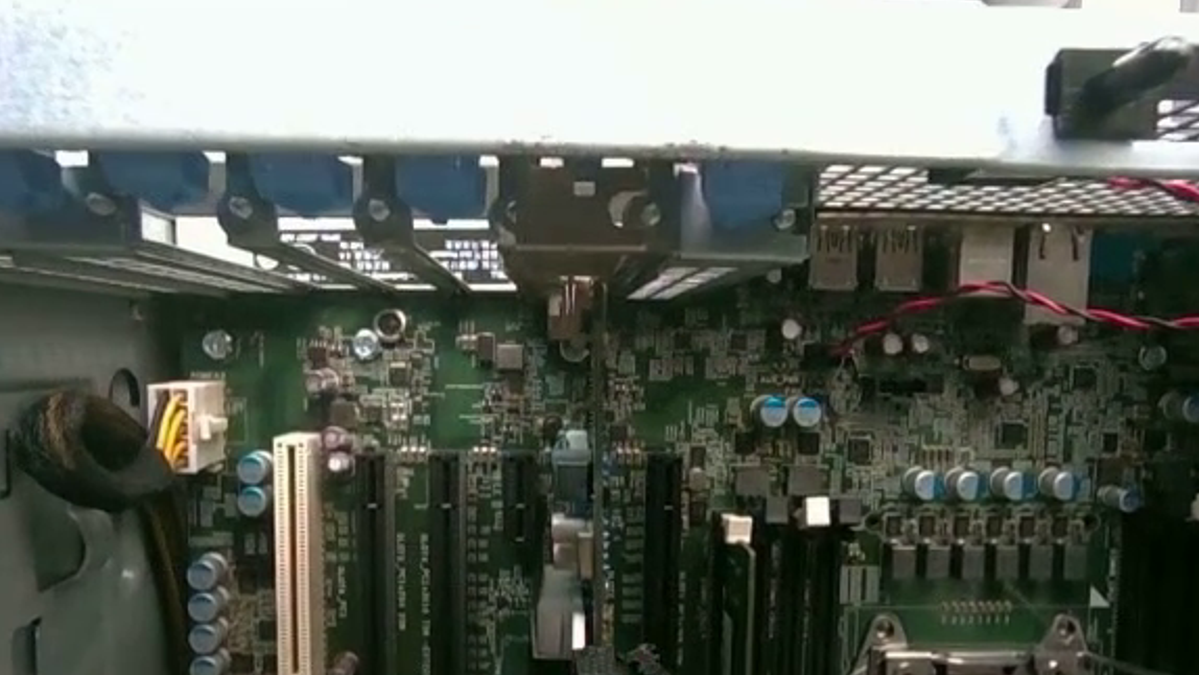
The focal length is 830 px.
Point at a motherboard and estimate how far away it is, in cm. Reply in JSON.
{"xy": [828, 504], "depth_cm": 22.4}
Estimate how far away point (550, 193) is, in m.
0.119
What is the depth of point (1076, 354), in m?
0.240
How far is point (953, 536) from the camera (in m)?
0.242
